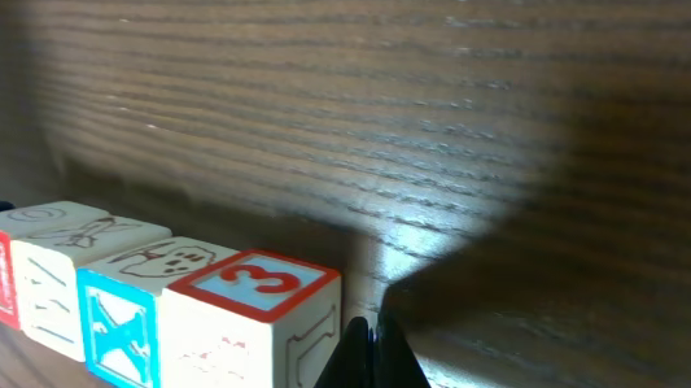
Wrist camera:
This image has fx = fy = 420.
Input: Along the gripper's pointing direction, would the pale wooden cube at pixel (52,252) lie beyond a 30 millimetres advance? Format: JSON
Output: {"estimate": false}
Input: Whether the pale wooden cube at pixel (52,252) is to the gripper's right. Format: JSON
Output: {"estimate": false}
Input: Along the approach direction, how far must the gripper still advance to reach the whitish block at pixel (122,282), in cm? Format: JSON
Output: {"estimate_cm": 0.7}
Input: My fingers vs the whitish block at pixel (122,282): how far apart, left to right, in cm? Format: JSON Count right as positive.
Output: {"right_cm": -5.5}
